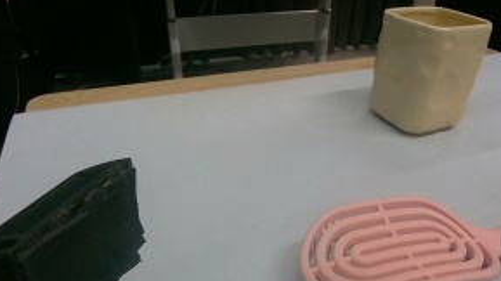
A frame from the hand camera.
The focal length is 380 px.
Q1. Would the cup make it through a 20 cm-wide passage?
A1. yes

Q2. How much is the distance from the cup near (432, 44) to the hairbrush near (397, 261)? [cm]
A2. 21.6 cm

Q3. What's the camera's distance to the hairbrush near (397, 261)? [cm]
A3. 21.1 cm

